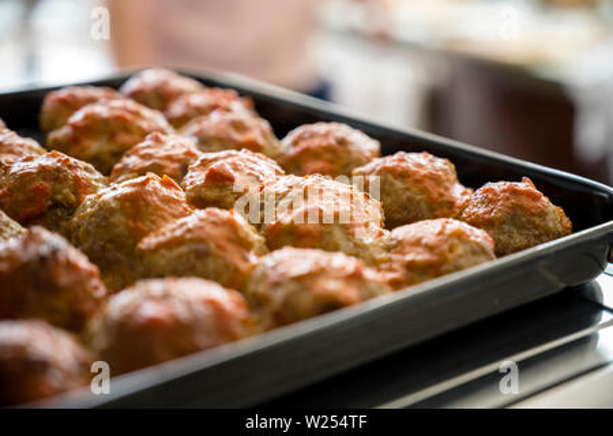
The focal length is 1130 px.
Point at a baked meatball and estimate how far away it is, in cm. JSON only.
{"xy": [166, 322], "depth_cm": 39.6}
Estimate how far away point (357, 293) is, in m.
0.428
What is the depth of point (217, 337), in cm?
40.2
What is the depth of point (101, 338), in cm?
40.4
